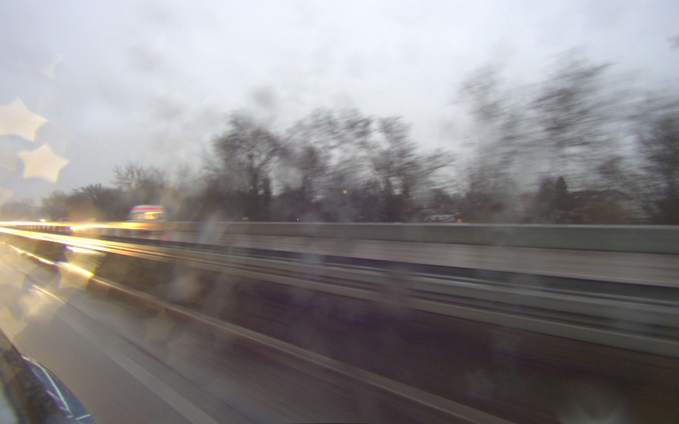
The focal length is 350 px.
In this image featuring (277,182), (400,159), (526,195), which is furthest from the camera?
(277,182)

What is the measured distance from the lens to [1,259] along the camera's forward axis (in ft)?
44.7

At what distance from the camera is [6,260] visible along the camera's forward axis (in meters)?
13.1

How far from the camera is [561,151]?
65.7 feet

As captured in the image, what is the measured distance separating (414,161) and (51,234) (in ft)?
71.0

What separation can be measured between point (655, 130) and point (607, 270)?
16.8 metres

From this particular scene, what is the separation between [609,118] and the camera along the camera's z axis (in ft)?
49.4

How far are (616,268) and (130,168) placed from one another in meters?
65.5

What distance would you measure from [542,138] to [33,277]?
19.9m

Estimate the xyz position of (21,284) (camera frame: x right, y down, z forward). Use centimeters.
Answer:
(-711, 163, 803)

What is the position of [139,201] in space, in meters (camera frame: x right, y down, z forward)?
(-31.91, -1.49, 57.78)

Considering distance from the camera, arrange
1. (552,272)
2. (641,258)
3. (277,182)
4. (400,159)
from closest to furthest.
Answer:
(641,258)
(552,272)
(400,159)
(277,182)

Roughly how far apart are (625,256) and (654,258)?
6.3 inches

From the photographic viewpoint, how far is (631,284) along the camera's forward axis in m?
2.99

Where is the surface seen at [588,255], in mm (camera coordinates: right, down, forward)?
(1962, 337, 2725)

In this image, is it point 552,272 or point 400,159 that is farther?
point 400,159

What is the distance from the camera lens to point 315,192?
3186 cm

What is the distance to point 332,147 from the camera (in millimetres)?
29724

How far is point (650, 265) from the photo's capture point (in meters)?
2.61

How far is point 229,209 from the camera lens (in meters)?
37.3

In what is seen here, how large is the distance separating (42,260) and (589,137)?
22138 mm

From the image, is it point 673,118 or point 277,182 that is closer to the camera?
point 673,118
